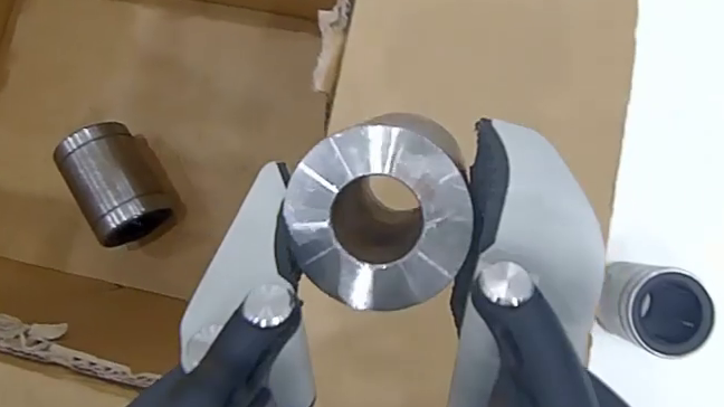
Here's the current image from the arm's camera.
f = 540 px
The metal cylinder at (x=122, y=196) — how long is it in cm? Approximately 8.3cm.
